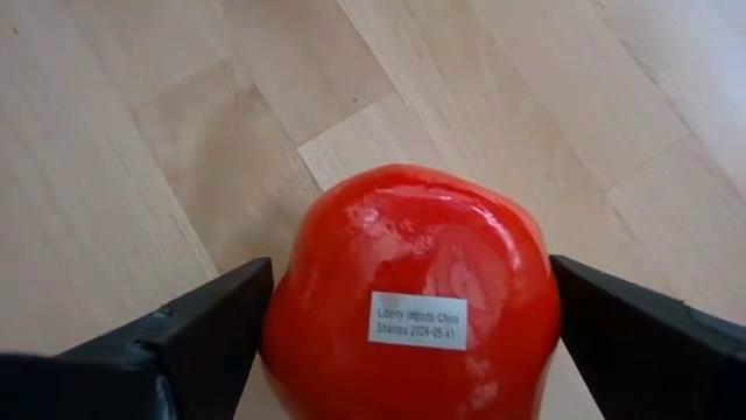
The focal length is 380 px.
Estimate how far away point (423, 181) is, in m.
0.09
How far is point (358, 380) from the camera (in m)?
0.08
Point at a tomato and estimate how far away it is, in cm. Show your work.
Pixel: (408, 232)
Opposite edges: (275, 292), (556, 292)
Apparent size = 556 - 275 = 281 px
Actual size: about 6.4 cm
Distance from the camera = focal length * actual size / apparent size = 380 * 6.4 / 281 = 8.7 cm
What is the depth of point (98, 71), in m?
0.15
